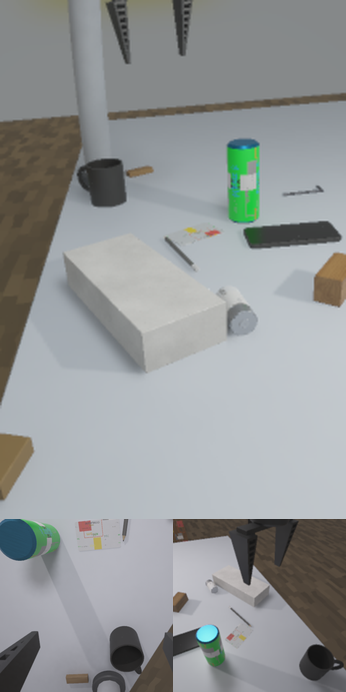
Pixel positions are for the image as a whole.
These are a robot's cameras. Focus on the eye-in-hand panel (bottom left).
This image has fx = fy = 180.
the can @ (26, 539) depth estimate (cm):
23.5
range to the mug @ (126, 653) (cm):
42.2
distance point (60, 546) to the can @ (26, 539) (cm):
13.5
point (78, 625) distance from viewpoint (cm):
42.7
real distance the block @ (77, 678) to the mug @ (126, 653) (cm):
15.3
larger camera distance point (44, 641) or point (60, 546):
point (44, 641)
